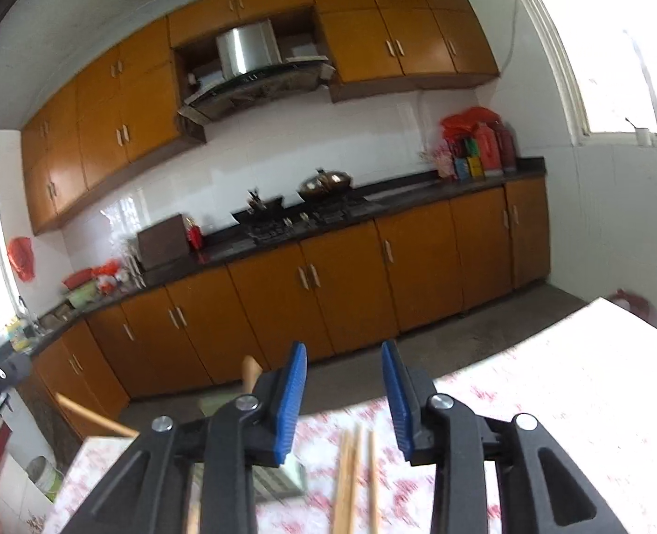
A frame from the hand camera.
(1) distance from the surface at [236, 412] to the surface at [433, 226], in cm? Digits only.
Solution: 145
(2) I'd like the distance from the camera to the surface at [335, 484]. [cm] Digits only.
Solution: 28
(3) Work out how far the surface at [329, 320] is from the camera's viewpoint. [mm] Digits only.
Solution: 1482
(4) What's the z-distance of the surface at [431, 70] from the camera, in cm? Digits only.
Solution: 135
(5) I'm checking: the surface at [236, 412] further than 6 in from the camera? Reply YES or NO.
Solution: NO.
